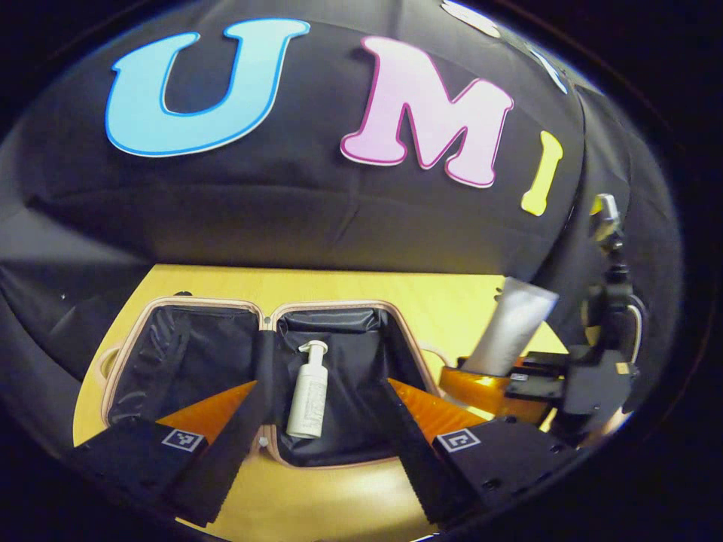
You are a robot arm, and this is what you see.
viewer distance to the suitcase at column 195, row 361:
0.27 metres
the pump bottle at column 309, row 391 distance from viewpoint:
0.30 metres
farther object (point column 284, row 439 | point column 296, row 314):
point column 296, row 314
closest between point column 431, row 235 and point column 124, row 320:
point column 124, row 320
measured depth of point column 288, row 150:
0.33 metres
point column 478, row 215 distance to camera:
0.54 metres
